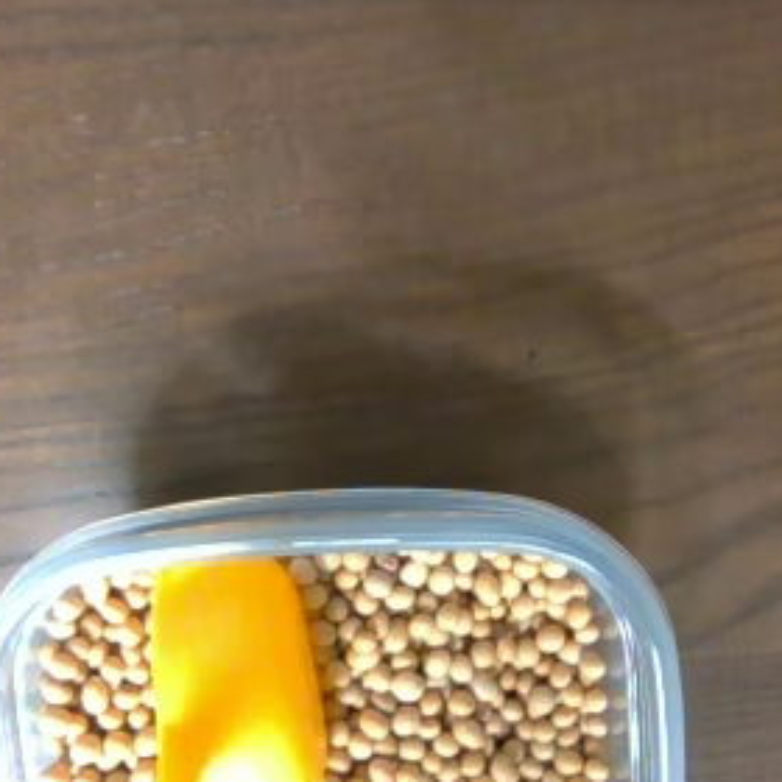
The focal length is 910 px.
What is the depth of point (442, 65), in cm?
25.2
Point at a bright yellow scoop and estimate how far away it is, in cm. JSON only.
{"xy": [235, 682], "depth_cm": 19.5}
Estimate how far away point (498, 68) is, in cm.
25.2
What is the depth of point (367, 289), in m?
0.261
